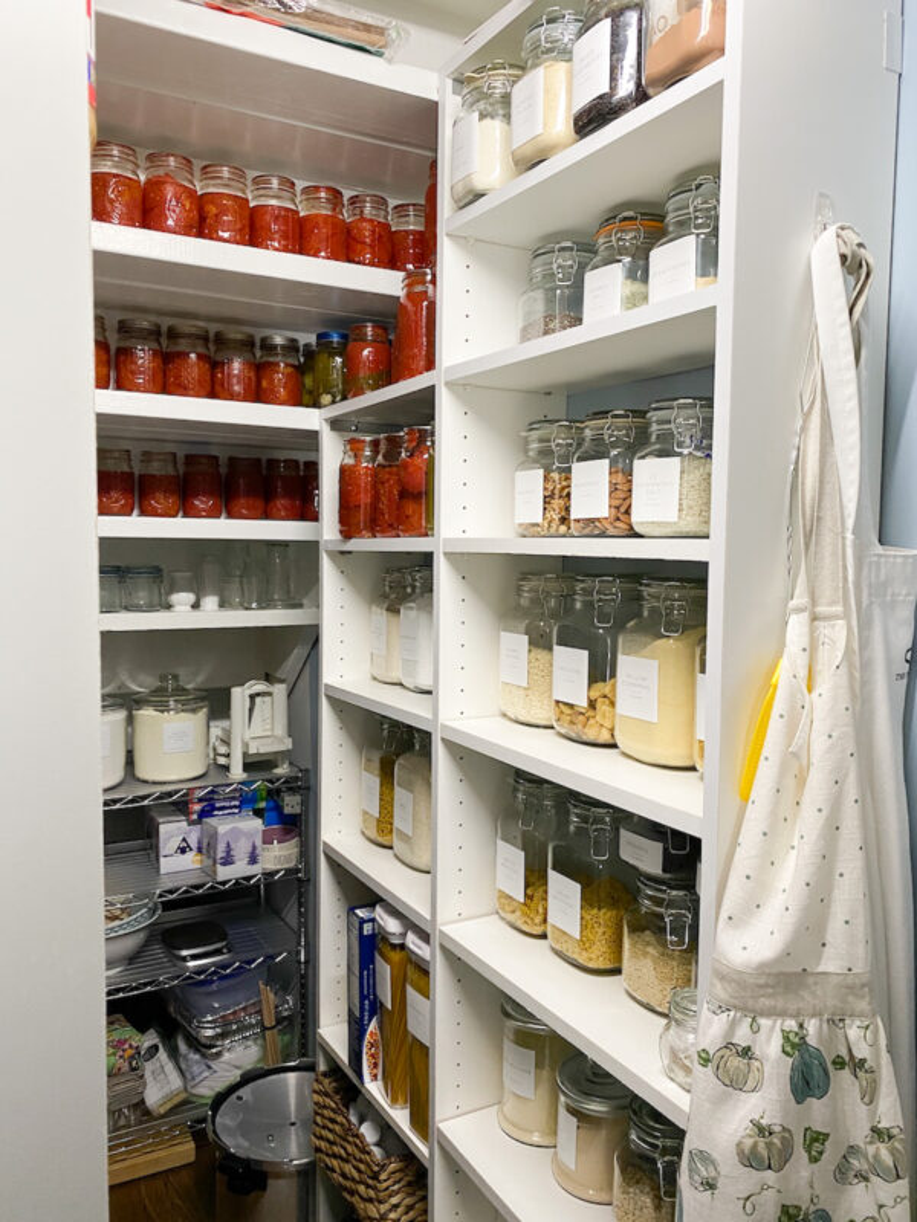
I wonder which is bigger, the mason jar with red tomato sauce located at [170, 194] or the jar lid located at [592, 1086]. The mason jar with red tomato sauce
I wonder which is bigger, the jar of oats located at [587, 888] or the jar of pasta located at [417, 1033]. The jar of pasta
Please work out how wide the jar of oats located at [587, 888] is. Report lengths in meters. 0.10 m
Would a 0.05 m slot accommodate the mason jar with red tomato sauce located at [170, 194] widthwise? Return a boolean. False
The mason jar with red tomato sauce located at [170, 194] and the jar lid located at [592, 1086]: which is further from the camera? The mason jar with red tomato sauce
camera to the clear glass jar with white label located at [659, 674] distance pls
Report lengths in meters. 1.44 m
